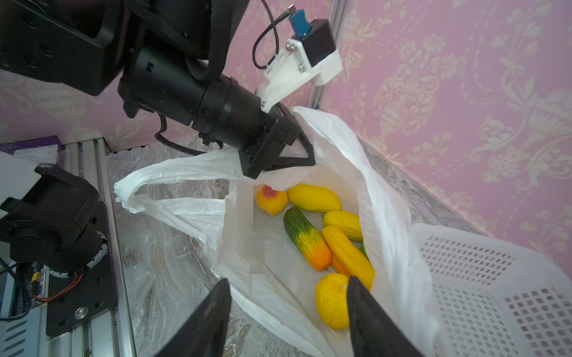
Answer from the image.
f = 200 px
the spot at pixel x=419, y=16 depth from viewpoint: 51.8 centimeters
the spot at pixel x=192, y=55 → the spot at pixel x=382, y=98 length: 64.8 centimeters
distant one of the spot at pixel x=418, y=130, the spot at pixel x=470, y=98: the spot at pixel x=418, y=130
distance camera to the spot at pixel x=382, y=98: 65.4 centimeters
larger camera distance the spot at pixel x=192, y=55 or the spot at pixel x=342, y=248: the spot at pixel x=342, y=248
